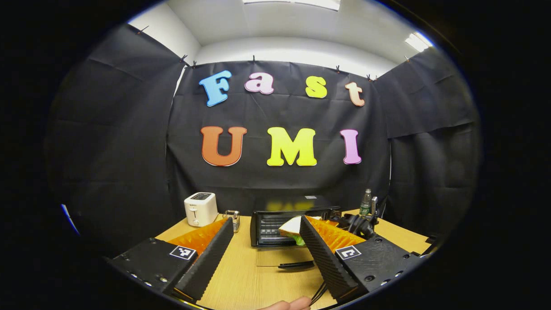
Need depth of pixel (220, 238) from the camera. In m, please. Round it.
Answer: approx. 0.09 m
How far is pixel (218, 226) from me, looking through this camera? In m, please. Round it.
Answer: approx. 0.11 m
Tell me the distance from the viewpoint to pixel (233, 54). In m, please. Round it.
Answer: approx. 0.97 m
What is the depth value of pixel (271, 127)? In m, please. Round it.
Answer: approx. 0.92 m
